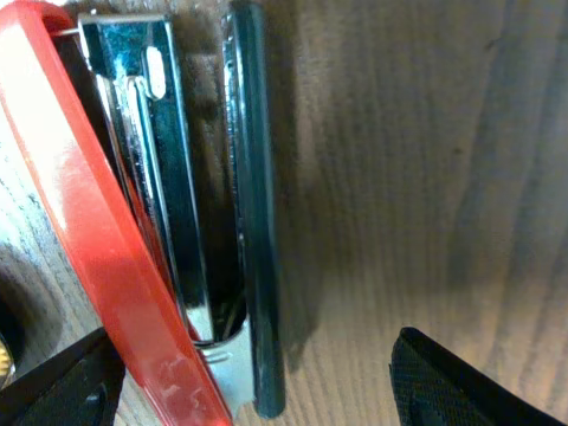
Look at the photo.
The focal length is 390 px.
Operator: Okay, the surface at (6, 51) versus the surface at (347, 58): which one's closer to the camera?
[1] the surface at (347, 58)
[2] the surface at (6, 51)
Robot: [2]
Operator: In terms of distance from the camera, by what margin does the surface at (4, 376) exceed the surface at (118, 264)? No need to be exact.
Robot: 2 centimetres.
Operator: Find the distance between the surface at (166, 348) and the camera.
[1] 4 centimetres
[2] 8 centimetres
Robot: [2]
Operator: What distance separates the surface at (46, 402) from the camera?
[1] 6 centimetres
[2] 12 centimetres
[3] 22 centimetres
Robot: [1]
